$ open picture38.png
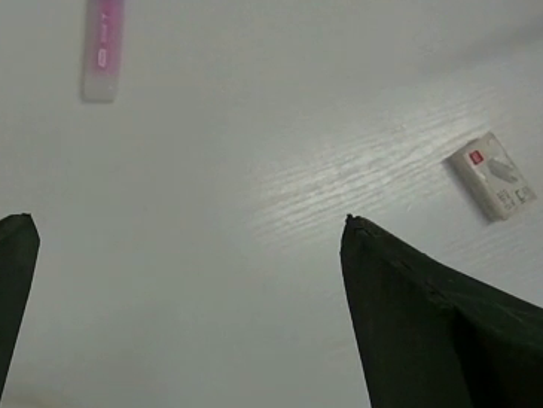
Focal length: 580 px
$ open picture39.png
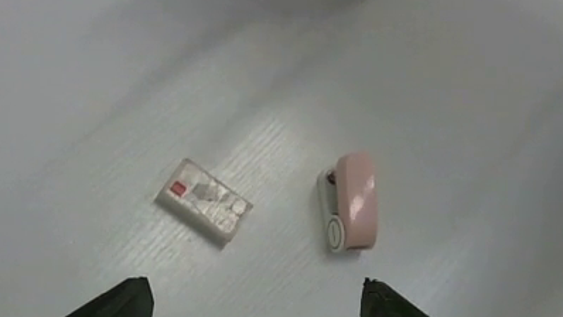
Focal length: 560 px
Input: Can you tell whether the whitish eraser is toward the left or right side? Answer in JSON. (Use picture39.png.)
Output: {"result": "left"}
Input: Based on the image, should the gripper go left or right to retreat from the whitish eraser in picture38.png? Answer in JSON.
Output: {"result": "left"}
